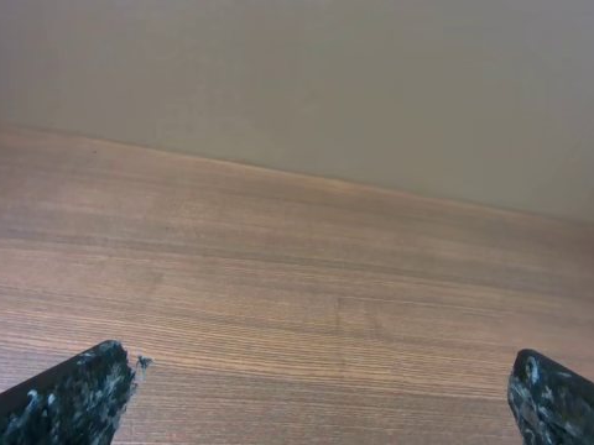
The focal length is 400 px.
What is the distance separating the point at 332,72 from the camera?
21.78 inches

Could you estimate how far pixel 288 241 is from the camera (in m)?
0.454

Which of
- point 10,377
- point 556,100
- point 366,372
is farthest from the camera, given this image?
point 556,100

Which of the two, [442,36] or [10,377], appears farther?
[442,36]

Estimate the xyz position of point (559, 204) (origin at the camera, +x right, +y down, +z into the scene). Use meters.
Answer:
(0.450, -0.031, 0.653)

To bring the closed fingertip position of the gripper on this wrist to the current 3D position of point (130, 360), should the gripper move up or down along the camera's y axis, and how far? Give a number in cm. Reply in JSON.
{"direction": "down", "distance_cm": 6.3}

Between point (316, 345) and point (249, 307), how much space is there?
0.224 feet

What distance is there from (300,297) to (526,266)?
12.58 inches

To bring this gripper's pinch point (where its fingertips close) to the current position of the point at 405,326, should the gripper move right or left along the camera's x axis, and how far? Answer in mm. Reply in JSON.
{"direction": "right", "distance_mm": 95}

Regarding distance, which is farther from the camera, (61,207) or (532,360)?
(61,207)

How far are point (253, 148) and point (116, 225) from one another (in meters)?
0.249

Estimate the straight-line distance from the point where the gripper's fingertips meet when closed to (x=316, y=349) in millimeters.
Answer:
241

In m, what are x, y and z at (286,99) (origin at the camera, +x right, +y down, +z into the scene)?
(-0.014, -0.175, 0.573)

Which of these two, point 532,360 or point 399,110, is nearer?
point 532,360

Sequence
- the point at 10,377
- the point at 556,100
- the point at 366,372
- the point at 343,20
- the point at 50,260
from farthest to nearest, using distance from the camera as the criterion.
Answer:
the point at 556,100 > the point at 343,20 > the point at 50,260 > the point at 366,372 > the point at 10,377

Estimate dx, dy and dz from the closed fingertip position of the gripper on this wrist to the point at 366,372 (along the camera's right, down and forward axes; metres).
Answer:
(0.050, 0.085, 0.218)

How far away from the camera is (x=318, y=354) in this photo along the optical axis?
32.1 cm

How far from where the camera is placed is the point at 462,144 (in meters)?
0.602

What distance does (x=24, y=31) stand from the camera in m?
0.533

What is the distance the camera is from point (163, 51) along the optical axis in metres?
0.543

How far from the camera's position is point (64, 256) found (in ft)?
1.213

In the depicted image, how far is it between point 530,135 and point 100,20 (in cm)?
62.4

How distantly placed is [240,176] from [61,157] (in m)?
0.225

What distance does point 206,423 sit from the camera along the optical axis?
0.846 feet

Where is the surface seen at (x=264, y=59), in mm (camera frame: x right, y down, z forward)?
(-44, -220, 547)

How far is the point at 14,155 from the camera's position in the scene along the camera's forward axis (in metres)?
0.512

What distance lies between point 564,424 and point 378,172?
0.574m
